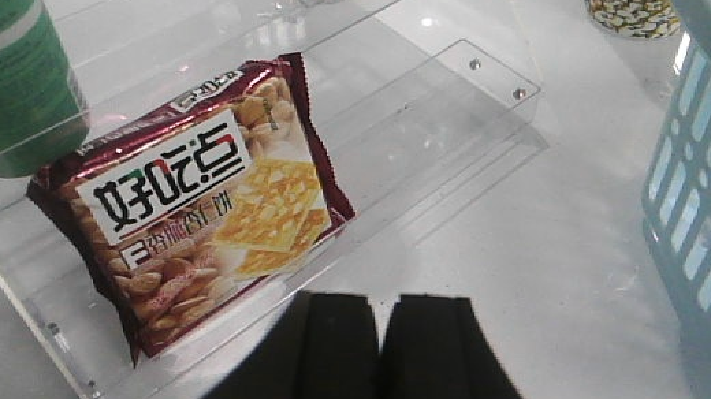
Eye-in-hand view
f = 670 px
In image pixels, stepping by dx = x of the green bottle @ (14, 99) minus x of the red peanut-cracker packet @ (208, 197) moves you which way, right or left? left
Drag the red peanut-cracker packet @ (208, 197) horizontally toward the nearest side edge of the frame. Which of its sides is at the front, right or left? left
